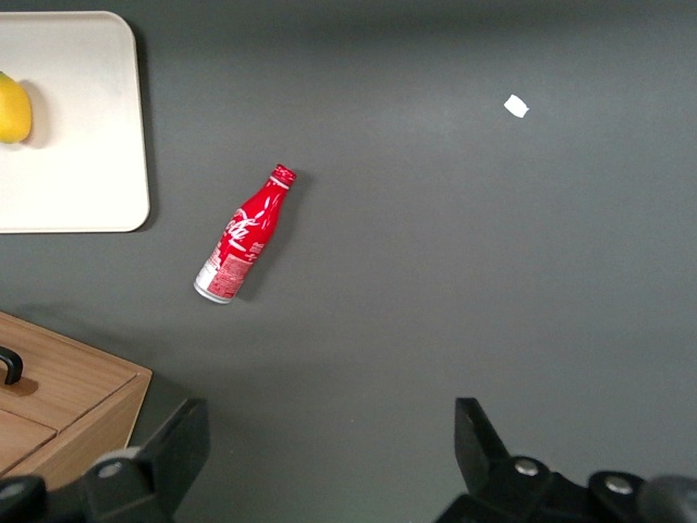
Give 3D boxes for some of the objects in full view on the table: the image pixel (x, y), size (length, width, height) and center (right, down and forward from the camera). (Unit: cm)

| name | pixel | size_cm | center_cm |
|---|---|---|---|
| red bottle | [251, 228] | [18.4, 5.0, 5.4] | [-12.2, -3.5, 52.9] |

